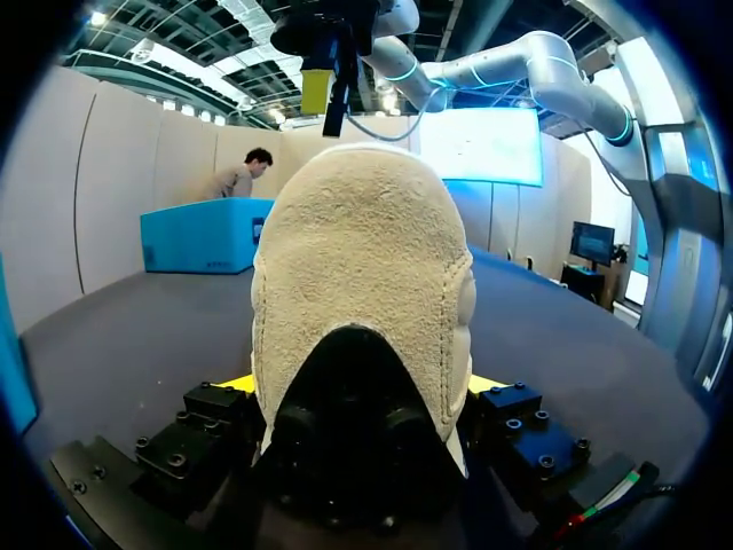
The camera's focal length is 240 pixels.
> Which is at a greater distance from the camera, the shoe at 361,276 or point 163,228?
Point 163,228
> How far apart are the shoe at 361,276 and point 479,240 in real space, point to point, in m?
Approximately 2.302 m
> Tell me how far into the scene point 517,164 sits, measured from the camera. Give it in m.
Approximately 1.399 m
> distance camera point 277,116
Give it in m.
Approximately 4.356 m
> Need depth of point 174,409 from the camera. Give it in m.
Approximately 0.100 m
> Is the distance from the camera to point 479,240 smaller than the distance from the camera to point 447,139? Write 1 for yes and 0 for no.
0
